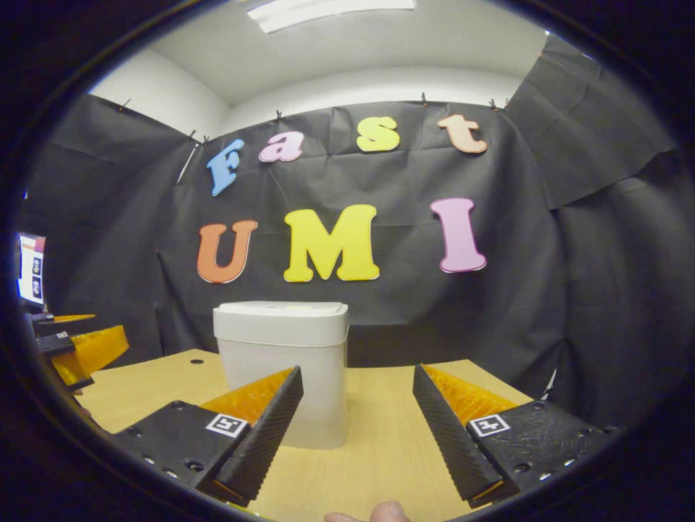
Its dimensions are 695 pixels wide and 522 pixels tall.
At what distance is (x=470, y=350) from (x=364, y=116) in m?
0.767

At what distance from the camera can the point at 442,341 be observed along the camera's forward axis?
0.522m

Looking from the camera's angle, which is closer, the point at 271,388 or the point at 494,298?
the point at 271,388

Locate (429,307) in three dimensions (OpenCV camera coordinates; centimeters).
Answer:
(19.7, 12.7, 52.1)

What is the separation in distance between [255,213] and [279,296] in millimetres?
254

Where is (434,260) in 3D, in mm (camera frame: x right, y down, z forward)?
(201, -2, 514)

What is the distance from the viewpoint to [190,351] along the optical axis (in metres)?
0.565

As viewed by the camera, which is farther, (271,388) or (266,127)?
(266,127)

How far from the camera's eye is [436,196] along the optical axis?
0.490 metres

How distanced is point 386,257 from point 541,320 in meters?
0.461

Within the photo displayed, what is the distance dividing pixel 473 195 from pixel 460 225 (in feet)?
0.294

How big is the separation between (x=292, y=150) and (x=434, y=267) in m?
0.492

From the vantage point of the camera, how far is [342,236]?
0.545m

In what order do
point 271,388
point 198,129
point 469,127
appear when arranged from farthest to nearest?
point 198,129, point 469,127, point 271,388

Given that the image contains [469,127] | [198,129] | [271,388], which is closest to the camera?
[271,388]

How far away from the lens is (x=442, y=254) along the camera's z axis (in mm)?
504

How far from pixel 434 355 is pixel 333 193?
1.747 ft

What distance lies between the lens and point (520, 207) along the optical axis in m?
0.411

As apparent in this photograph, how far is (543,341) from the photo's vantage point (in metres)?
0.421

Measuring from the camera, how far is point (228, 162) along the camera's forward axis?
1.787 ft

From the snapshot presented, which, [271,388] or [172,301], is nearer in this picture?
[271,388]

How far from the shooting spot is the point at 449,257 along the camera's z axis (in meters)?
0.494

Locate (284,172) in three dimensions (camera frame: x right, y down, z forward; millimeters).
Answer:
(-163, -259, 542)
